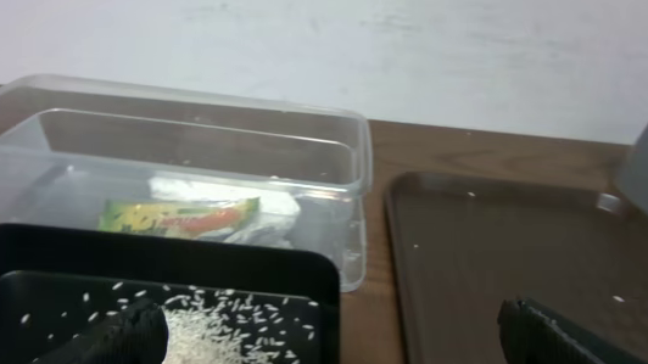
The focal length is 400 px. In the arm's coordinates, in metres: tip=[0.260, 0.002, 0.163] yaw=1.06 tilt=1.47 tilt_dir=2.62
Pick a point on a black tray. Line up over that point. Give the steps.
Black tray: at (17, 269)
Spot straight below the gripper: below the image
Gap right in the image ≈ -0.224 m
Gap up in the image ≈ 0.159 m
Image right, in the arm's axes = (cos(yaw), sin(yaw)) = (cos(1.06), sin(1.06)) = (0.489, 0.872)
Image up, in the arm's axes = (-sin(yaw), cos(yaw)) = (-0.872, 0.489)
Move = gap right × image right + gap up × image up = -0.224 × (0.489, 0.872) + 0.159 × (-0.872, 0.489) = (-0.248, -0.118) m
New position = tip + move = (0.260, 0.002) + (-0.248, -0.118) = (0.012, -0.116) m
Distance to move = √((-0.248)² + (-0.118)²) = 0.275 m
Lined up before moving (within 0.02 m)? 0.275 ≥ 0.02, so no
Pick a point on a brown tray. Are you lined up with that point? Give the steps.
Brown tray: at (510, 242)
Spot straight below the gripper: below the image
Gap right in the image ≈ 0.204 m
Gap up in the image ≈ 0.241 m
Image right, in the arm's axes = (cos(yaw), sin(yaw)) = (cos(1.06), sin(1.06)) = (0.489, 0.872)
Image up, in the arm's axes = (-sin(yaw), cos(yaw)) = (-0.872, 0.489)
Move = gap right × image right + gap up × image up = 0.204 × (0.489, 0.872) + 0.241 × (-0.872, 0.489) = (-0.110, 0.296) m
New position = tip + move = (0.260, 0.002) + (-0.110, 0.296) = (0.150, 0.298) m
Distance to move = √((-0.110)² + 0.296²) = 0.316 m
Lined up (within 0.02 m)? 0.316 ≥ 0.02, so no
